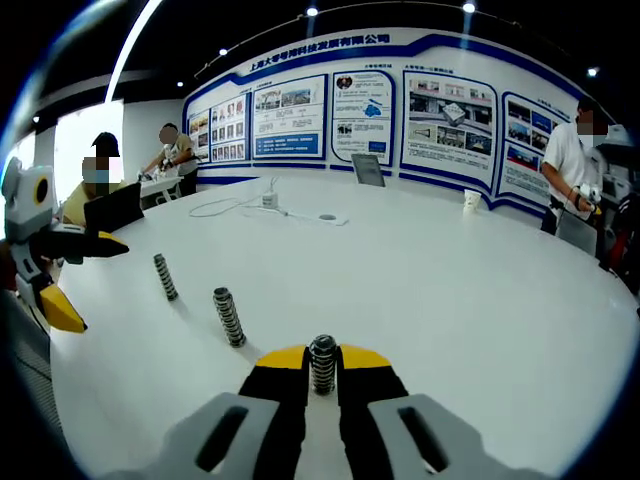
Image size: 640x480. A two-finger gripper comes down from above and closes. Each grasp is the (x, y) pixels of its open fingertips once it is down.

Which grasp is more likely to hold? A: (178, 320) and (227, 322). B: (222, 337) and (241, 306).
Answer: B

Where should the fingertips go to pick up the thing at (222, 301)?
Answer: [[199, 335], [258, 306]]

